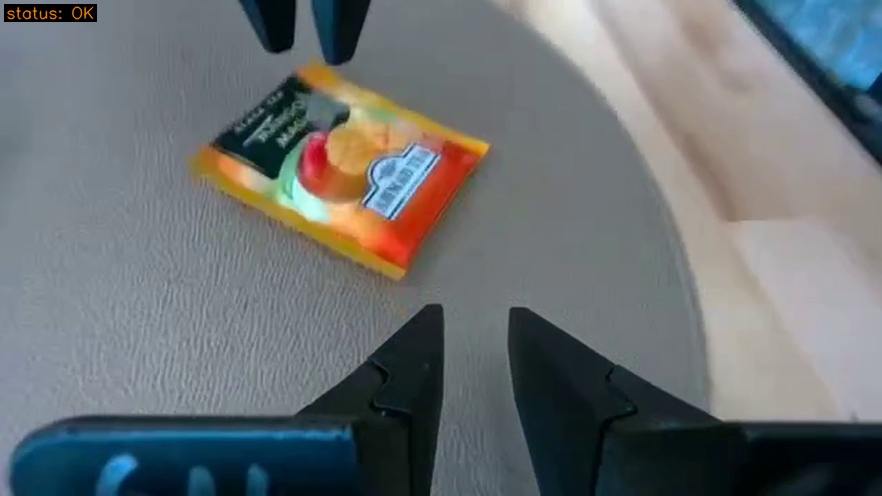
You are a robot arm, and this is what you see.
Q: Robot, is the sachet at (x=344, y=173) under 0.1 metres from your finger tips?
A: yes
